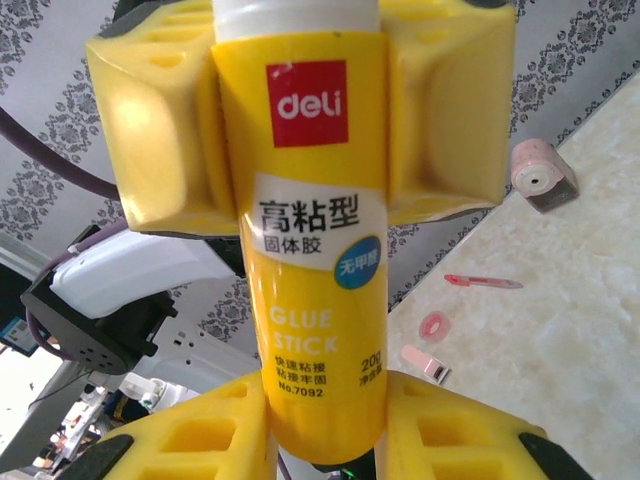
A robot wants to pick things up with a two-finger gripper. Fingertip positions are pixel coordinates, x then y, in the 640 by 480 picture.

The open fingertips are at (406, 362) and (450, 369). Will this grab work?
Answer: Yes

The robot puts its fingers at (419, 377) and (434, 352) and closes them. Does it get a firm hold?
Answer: Yes

